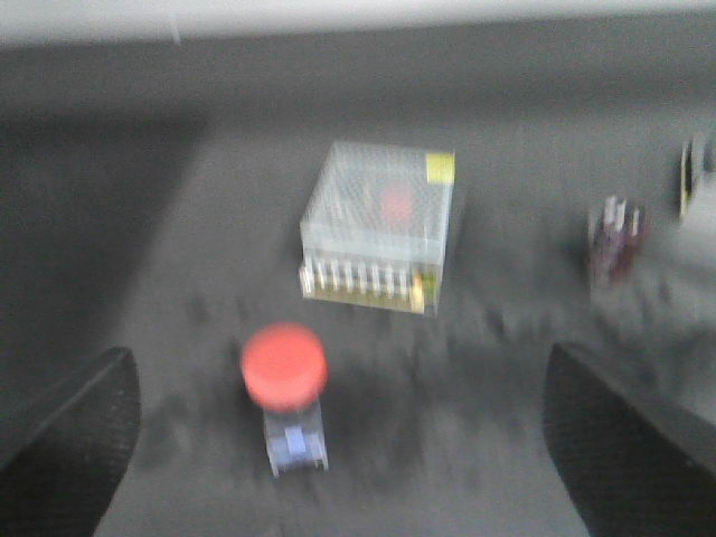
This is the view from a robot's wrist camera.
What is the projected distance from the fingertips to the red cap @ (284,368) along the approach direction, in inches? Approx. 4.8 inches.
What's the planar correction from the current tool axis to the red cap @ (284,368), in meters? You'd move 0.027 meters to the left and 0.079 meters down.
